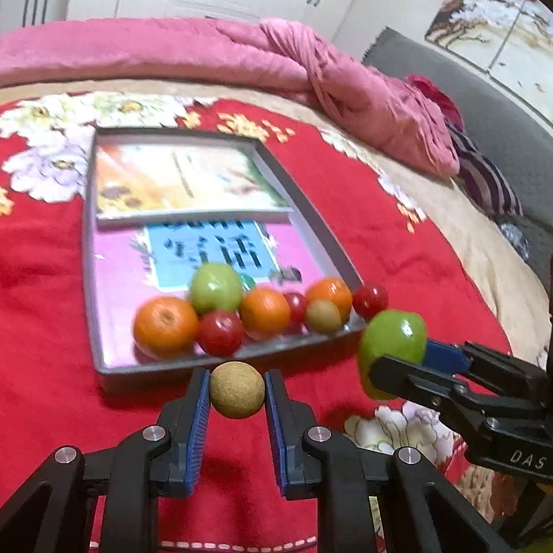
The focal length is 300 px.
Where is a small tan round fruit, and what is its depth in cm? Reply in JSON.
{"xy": [237, 390], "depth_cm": 10.6}
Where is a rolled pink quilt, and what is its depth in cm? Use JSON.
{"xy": [199, 56], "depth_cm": 51.3}
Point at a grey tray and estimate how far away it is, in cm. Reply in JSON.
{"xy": [170, 367], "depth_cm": 15.6}
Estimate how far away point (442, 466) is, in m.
0.202
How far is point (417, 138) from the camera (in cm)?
60.8
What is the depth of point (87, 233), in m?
0.197
